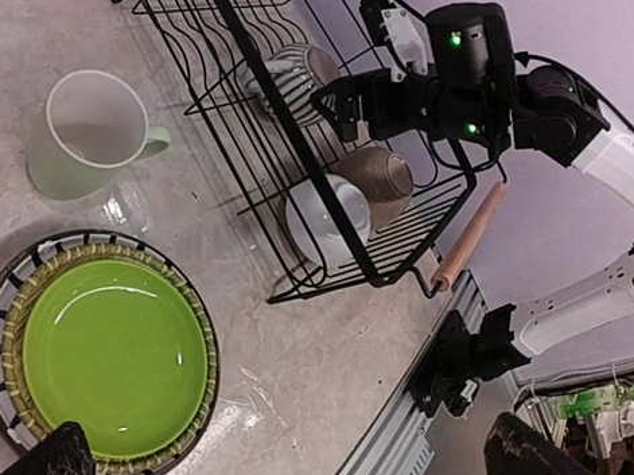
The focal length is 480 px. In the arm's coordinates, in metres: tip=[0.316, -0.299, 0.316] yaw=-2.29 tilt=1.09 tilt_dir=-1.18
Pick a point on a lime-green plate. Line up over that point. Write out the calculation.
Lime-green plate: at (113, 347)
Spot straight below the gripper: (35, 423)
Error right in the picture ≈ 0.058 m
Error up in the picture ≈ 0.064 m
Picture right, in the arm's axes = (cos(yaw), sin(yaw)) = (cos(-2.29), sin(-2.29)) = (-0.659, -0.752)
Picture up, in the arm's axes = (-sin(yaw), cos(yaw)) = (0.752, -0.659)
Move = error right × picture right + error up × picture up = 0.058 × (-0.659, -0.752) + 0.064 × (0.752, -0.659) = (0.010, -0.086) m
New position = tip + move = (0.316, -0.299) + (0.010, -0.086) = (0.326, -0.385) m
Distance to move = √(0.010² + (-0.086)²) = 0.087 m
Lined up before moving (within 0.02 m)? 0.087 ≥ 0.02, so no
